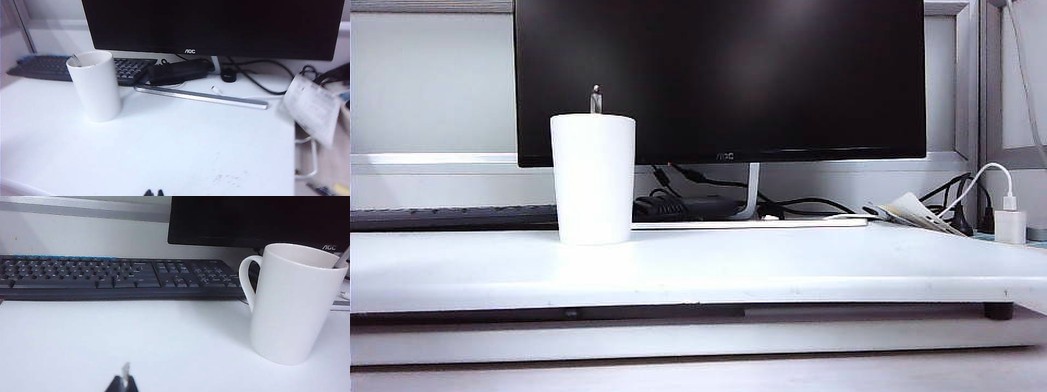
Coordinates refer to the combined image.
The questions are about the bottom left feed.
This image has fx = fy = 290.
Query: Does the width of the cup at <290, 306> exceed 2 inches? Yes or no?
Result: Yes
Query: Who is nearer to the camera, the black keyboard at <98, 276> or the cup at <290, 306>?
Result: The cup
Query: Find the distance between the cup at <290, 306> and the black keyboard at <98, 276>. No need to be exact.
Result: About 11 inches
